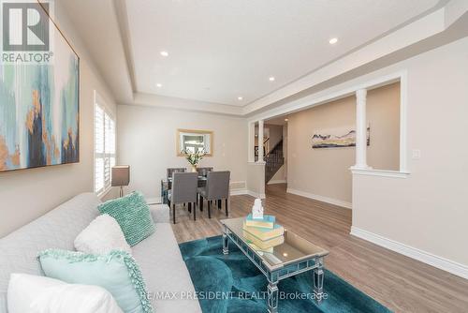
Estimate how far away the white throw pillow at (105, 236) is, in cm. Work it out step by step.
Opposite edges: (73, 246), (130, 246)
Actual size ≈ 36.9 cm
Apparent size = 130 - 73 = 57 px
Focal length ≈ 190 px
Depth = focal length · actual size / apparent size = 190 · 36.9 / 57 = 123.0 cm
